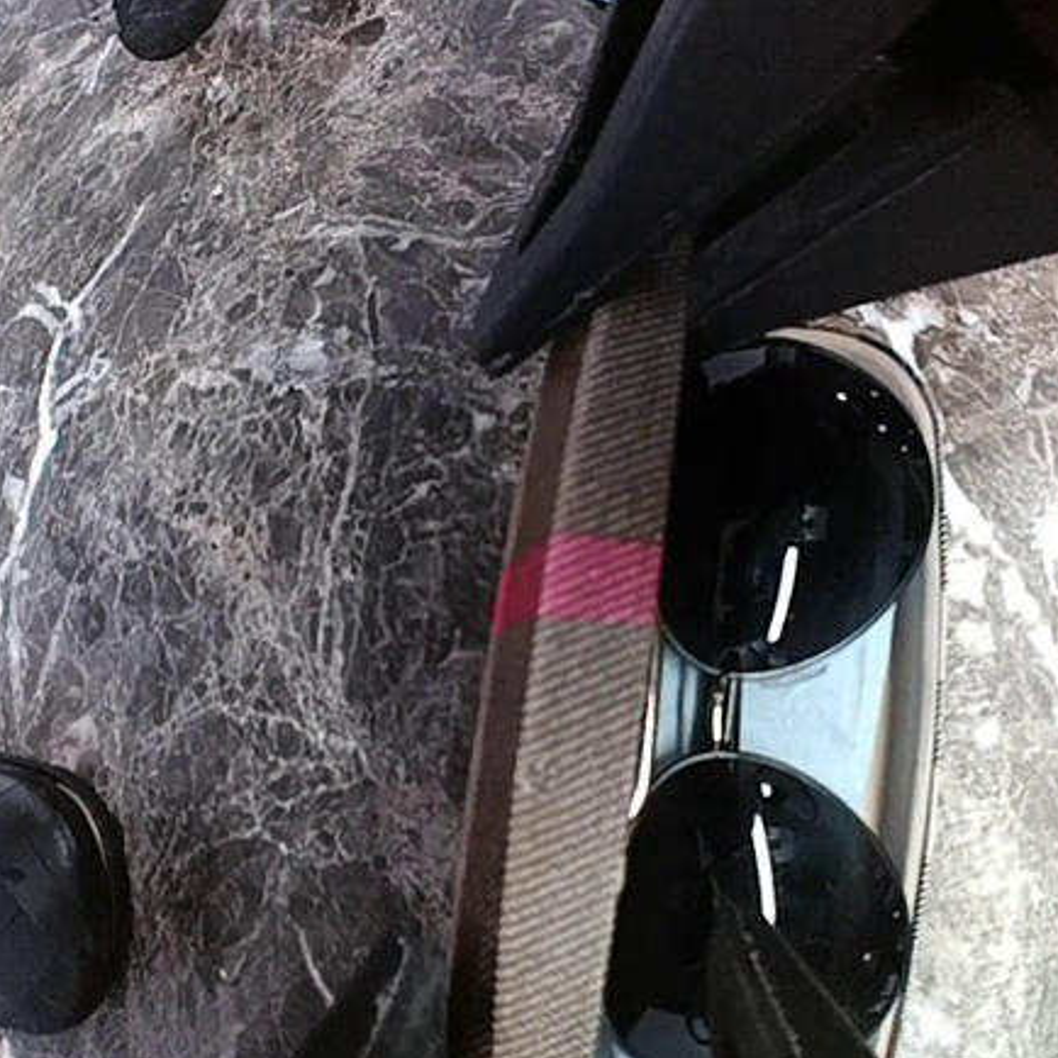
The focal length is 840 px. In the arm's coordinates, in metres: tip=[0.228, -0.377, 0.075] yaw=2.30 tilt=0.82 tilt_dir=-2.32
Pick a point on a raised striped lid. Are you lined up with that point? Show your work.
Raised striped lid: pixel (576, 652)
Spot straight below the gripper: (579, 951)
Gap right in the picture ~ 0.002 m
Gap up in the picture ~ 0.034 m
Picture right, in the arm's axes = (cos(yaw), sin(yaw)) = (cos(2.30), sin(2.30)) = (-0.666, 0.746)
Picture up, in the arm's axes = (-sin(yaw), cos(yaw)) = (-0.746, -0.666)
Move = gap right * picture right + gap up * picture up = 0.002 * (-0.666, 0.746) + 0.034 * (-0.746, -0.666) = (-0.027, -0.021) m
Target = tip + move = (0.228, -0.377) + (-0.027, -0.021) = (0.201, -0.398) m
Length of the move = sqrt((-0.027)**2 + (-0.021)**2) = 0.034 m
Lined up (within 0.02 m)? 0.034 >= 0.02, so no
